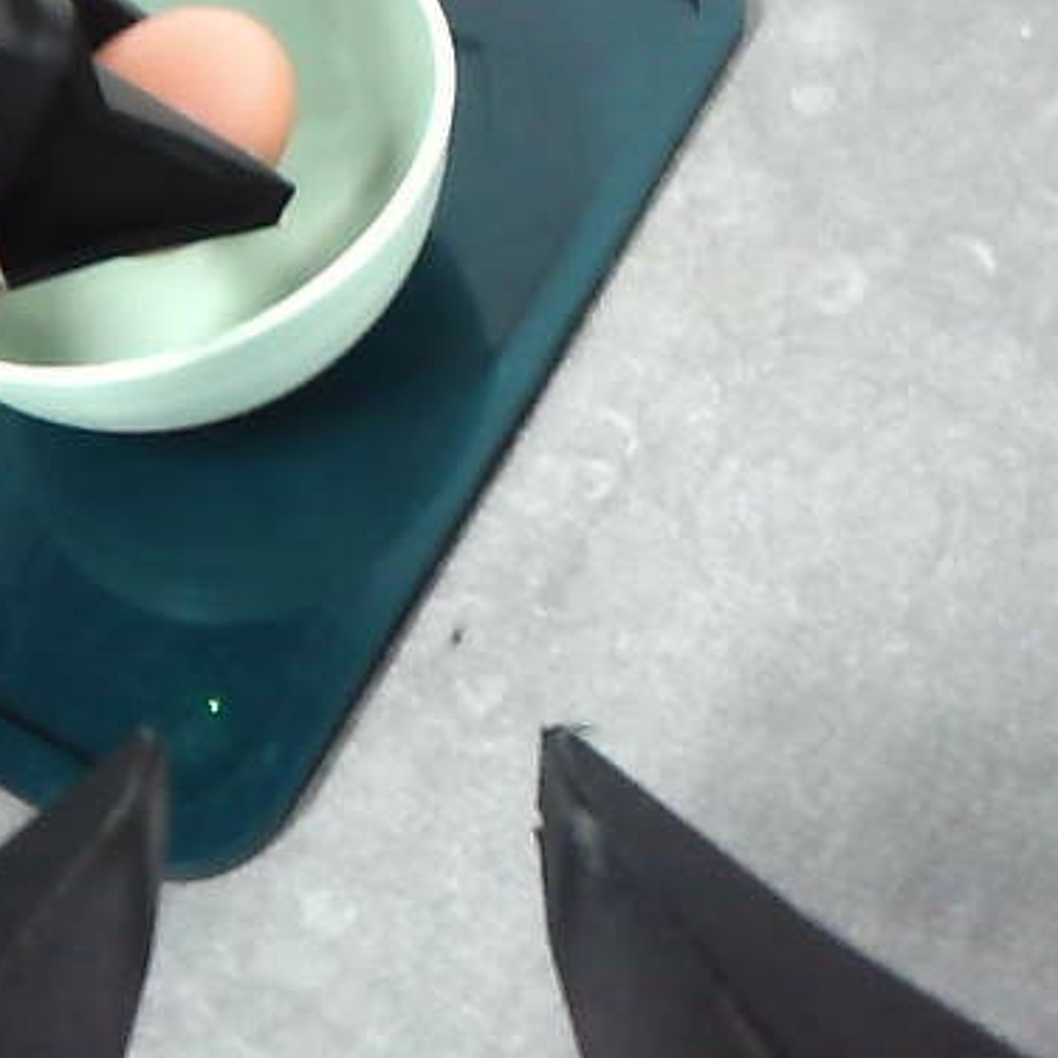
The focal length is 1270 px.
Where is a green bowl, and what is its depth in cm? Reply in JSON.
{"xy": [373, 162], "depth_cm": 29.1}
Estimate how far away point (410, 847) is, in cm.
24.3
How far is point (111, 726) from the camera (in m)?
0.26
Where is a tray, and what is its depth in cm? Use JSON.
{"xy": [29, 591], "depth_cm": 28.0}
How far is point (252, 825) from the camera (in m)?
0.24
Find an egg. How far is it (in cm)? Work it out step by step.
Position in the image: (204, 60)
Endpoints: (142, 20), (293, 112)
Apparent size = √((293 − 142)² + (112 − 20)²) = 177 px
True size ≈ 3.5 cm
Distance from the camera = focal length × true size / apparent size = 1270 × 3.5 / 177 = 25.1 cm
